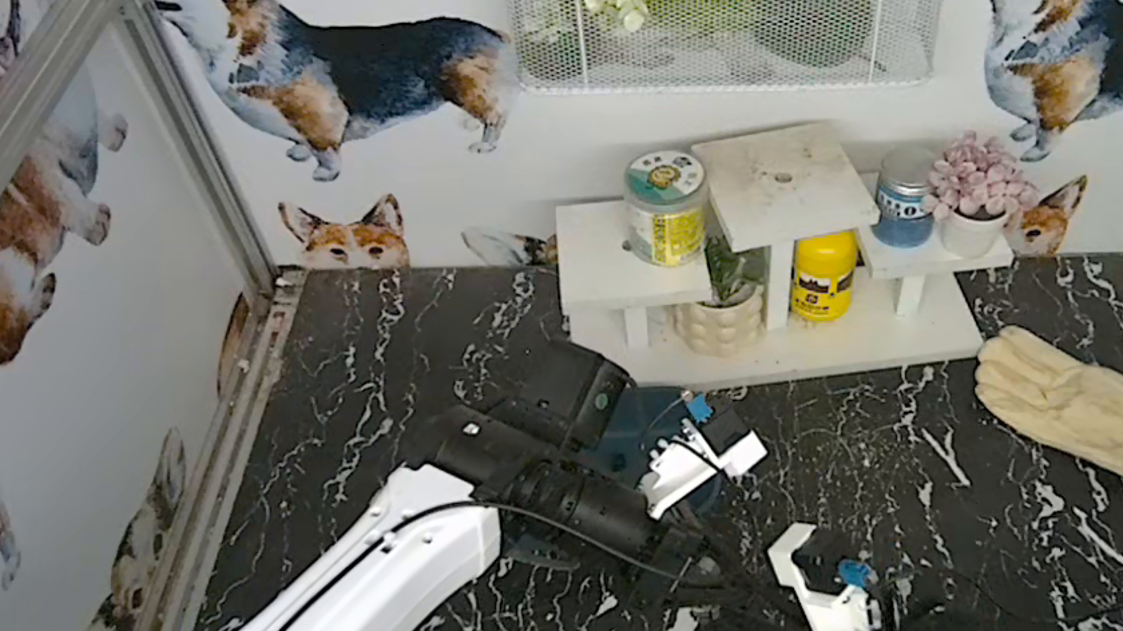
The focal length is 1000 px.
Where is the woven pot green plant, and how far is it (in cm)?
(729, 322), 108.1 cm
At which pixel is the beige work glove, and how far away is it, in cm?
(1116, 425), 108.4 cm
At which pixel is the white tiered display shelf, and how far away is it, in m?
(785, 276), 1.098 m
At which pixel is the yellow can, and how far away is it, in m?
(826, 265), 1.095 m
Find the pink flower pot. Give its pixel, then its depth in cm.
(973, 191), 94.6 cm
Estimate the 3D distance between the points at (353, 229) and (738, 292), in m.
0.490
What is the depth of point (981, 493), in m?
1.036
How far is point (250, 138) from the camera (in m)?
1.117
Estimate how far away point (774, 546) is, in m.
0.634
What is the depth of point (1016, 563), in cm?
98.2
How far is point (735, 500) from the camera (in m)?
1.030
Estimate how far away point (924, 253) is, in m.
1.034
